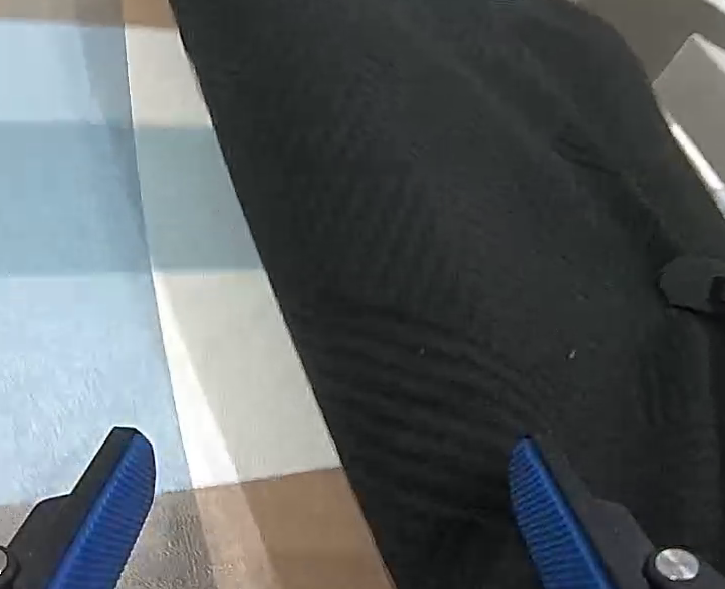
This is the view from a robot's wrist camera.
1. Less than 40 centimeters between the lens and the point at column 343, row 190? (Y/N)
Y.
2. Now find how far the point at column 79, row 330 is from the point at column 423, row 182. Report lengths in cm. Digits only.
11.7
3. For this image, determine the depth of the point at column 127, row 280. Report lengths in cm. Digits only.
18.6
4. From this vantage point, how far off is the point at column 157, row 257 (cm)? Digits only.
19.6
